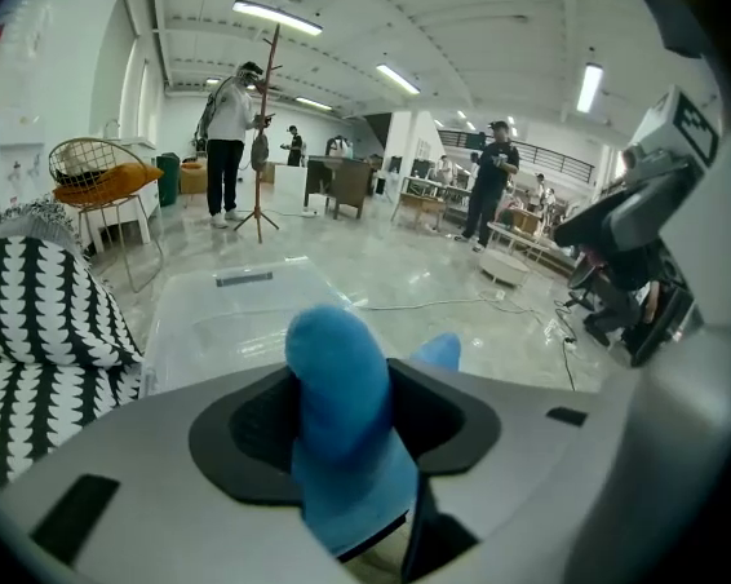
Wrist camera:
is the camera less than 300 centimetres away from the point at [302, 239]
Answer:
yes
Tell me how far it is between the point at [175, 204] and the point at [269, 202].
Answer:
1418 millimetres
